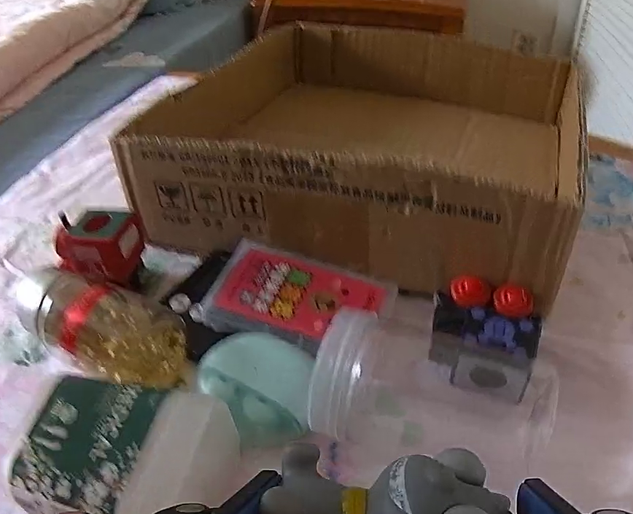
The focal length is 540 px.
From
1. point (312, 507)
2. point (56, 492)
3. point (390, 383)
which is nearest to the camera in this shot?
point (312, 507)

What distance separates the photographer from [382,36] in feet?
1.447

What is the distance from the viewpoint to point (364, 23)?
1.130 m

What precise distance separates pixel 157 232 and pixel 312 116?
174 millimetres

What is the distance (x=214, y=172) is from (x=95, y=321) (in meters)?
0.097

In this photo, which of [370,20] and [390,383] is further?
[370,20]

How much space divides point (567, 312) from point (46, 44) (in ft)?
3.197

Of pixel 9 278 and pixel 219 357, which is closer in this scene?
pixel 219 357

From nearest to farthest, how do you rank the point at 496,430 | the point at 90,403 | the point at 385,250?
the point at 90,403
the point at 496,430
the point at 385,250

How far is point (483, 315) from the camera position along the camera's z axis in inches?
9.38

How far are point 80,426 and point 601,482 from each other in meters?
0.212

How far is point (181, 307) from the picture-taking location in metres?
0.276

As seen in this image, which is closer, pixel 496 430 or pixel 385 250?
pixel 496 430

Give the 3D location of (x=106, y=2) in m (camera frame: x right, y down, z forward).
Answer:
(-0.448, -0.544, 0.993)

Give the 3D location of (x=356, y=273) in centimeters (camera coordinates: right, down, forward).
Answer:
(2.1, 0.9, 28.3)

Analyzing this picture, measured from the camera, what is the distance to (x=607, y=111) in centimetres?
102.1

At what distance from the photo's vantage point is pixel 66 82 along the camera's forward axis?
0.868 meters

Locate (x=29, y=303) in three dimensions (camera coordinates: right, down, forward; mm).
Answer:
(-146, 17, 249)

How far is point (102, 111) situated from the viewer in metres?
0.753

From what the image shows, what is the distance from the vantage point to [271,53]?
1.436 ft

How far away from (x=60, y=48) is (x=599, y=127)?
1115 millimetres

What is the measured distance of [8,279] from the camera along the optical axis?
32.5 centimetres

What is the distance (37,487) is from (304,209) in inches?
6.92
